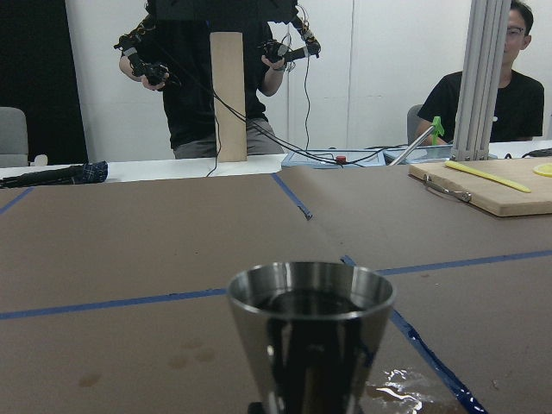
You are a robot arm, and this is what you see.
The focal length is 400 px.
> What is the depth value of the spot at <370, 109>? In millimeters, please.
Its depth is about 2762 millimeters.
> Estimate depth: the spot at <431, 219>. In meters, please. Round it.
0.50 meters or so.
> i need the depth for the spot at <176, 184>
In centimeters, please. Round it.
It's 68 centimeters away.
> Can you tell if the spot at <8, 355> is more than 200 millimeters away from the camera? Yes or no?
Yes.
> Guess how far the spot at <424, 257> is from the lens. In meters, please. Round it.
I'd say 0.40 meters.
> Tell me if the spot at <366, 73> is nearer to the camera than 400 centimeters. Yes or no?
Yes.
